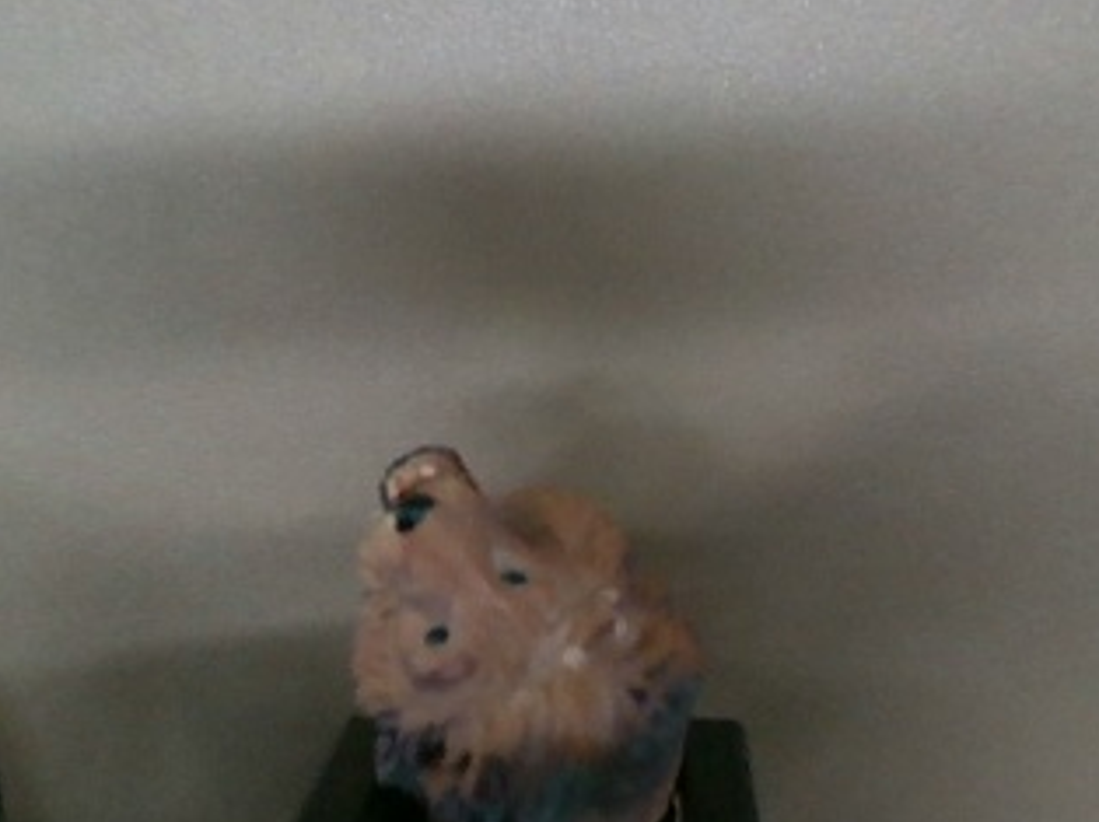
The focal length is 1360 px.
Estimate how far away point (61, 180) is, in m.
0.18
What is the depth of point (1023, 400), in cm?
19.1
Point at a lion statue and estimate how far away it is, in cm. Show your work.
Pixel: (519, 659)
Edges: (379, 780), (677, 780)
Size in pixels = 677 − 379 = 298 px
True size ≈ 3.0 cm
Distance from the camera = focal length × true size ÷ size in pixels = 1360 × 3.0 ÷ 298 = 13.7 cm
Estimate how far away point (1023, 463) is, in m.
0.19
